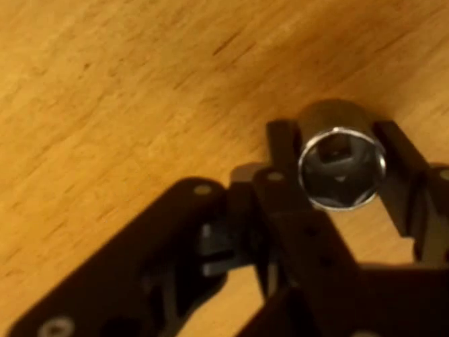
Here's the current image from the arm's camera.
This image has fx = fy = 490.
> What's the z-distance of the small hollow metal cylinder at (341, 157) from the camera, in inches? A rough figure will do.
~6 in.
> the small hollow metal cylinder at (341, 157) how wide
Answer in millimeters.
~26 mm.
